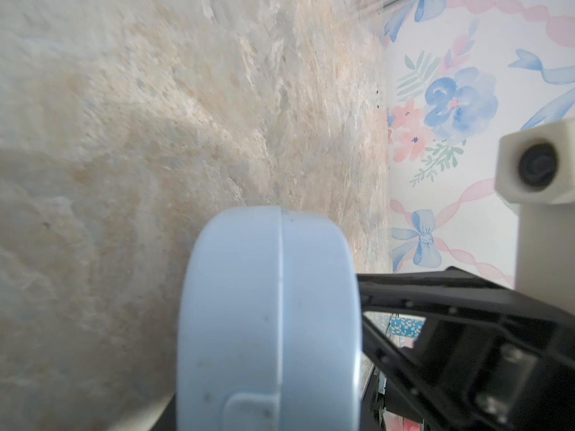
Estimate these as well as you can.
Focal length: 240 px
Out of the point at column 524, row 70 and the point at column 354, row 180, the one further from the camera is the point at column 524, row 70.
Straight-line distance, the point at column 524, row 70 to the point at column 490, row 311: 70 cm.
The z-distance from the camera to the point at column 159, row 82 is 9 cm.
Between the point at column 159, row 82 and the point at column 322, row 151, the distance is 17 cm.
The estimated distance from the point at column 90, row 173 to the point at column 354, row 180 is 30 cm.
From where the picture was taken, the point at column 322, row 151 is about 23 cm away.
The estimated depth of the point at column 332, row 183 from the camera is 26 cm.
